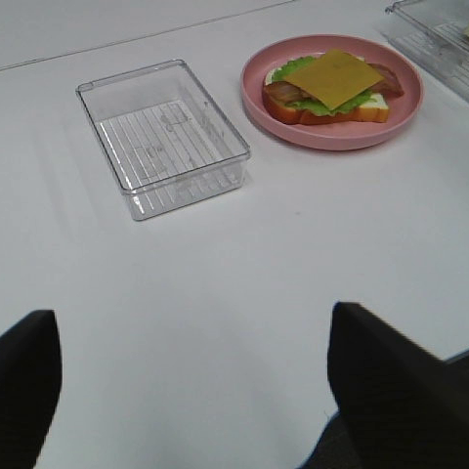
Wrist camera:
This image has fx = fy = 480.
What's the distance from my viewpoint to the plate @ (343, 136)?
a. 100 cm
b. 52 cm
b
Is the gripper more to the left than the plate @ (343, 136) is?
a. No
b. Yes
b
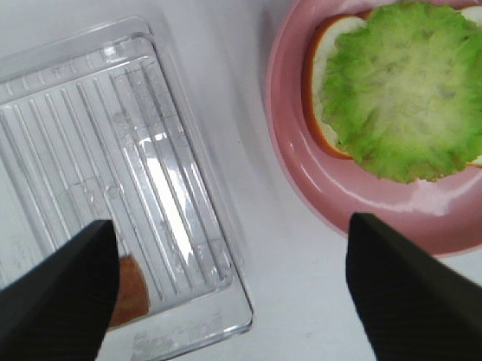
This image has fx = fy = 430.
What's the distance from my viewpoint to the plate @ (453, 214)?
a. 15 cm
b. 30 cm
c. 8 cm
b
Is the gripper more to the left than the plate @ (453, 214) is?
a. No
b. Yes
b
